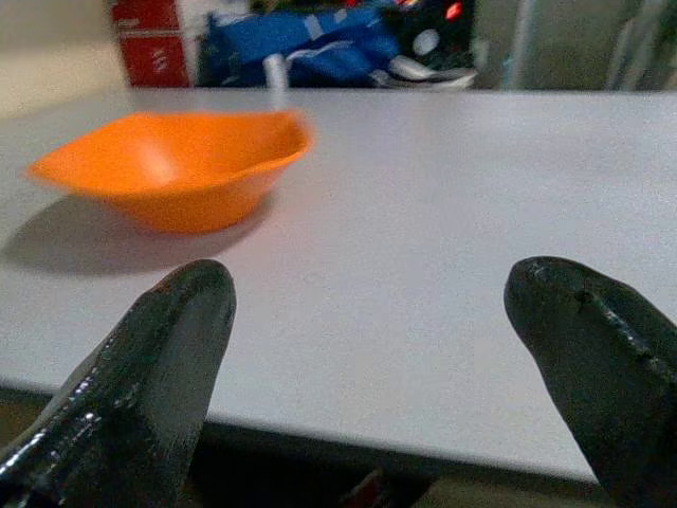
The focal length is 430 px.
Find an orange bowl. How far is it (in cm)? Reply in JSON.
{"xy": [182, 171], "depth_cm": 38.1}
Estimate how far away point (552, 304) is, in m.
0.08
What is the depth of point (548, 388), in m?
0.09
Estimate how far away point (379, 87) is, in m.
0.84
